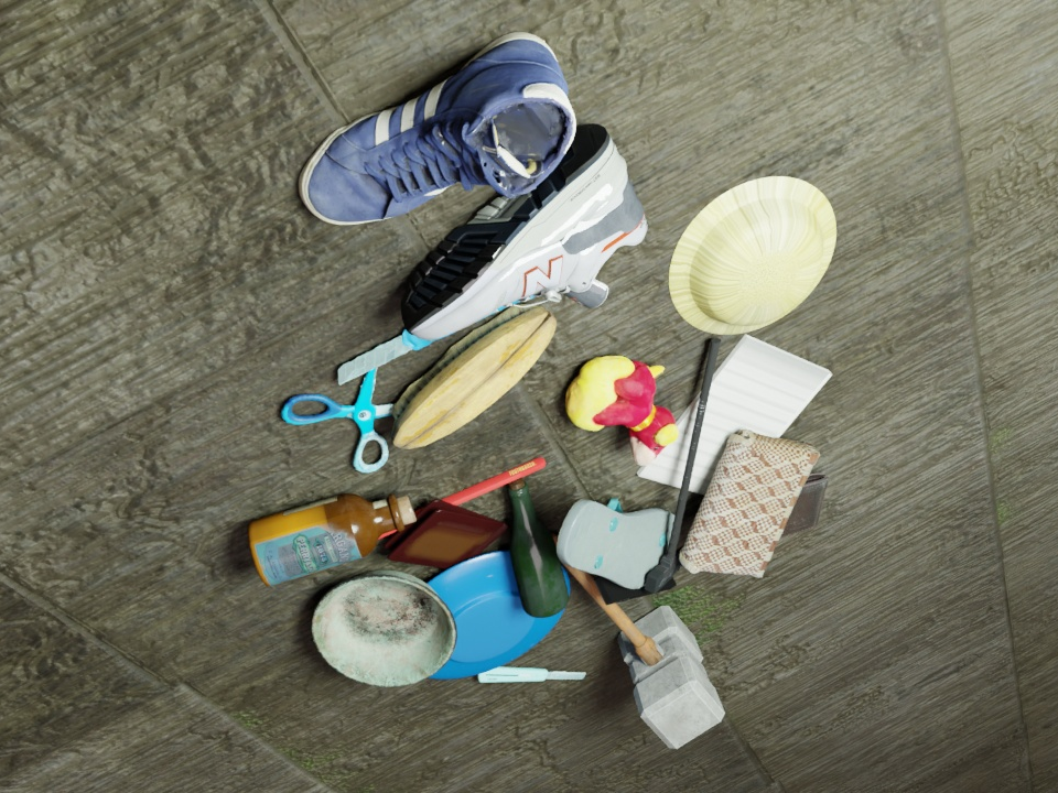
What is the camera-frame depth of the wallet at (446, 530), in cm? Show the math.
Opposite edges: (388, 557), (505, 525)
True size across the view ≈ 13.3 cm
Size in the image = √((505 − 388)² + (557 − 525)²) = 121 px
Focal length ≈ 1010 px
Distance from the camera = focal length × true size ÷ size in the image = 1010 × 13.3 ÷ 121 = 111.0 cm
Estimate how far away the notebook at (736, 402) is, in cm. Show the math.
Opposite edges: (787, 352), (675, 487)
True size across the view ≈ 20.3 cm
Size in the image = √((787 − 675)² + (487 − 352)²) = 175 px
Distance from the camera = focal length × true size ÷ size in the image = 1010 × 20.3 ÷ 175 = 117.2 cm
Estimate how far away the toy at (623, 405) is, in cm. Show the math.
Opposite edges: (565, 411), (670, 412)
True size across the view ≈ 10.9 cm
Size in the image = √((670 − 565)² + (412 − 411)²) = 105 px
Distance from the camera = focal length × true size ÷ size in the image = 1010 × 10.9 ÷ 105 = 104.8 cm
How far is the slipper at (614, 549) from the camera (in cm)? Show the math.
Opposite edges: (563, 520), (661, 554)
True size across the view ≈ 11.9 cm
Size in the image = √((661 − 563)² + (554 − 520)²) = 104 px
Distance from the camera = focal length × true size ÷ size in the image = 1010 × 11.9 ÷ 104 = 115.6 cm
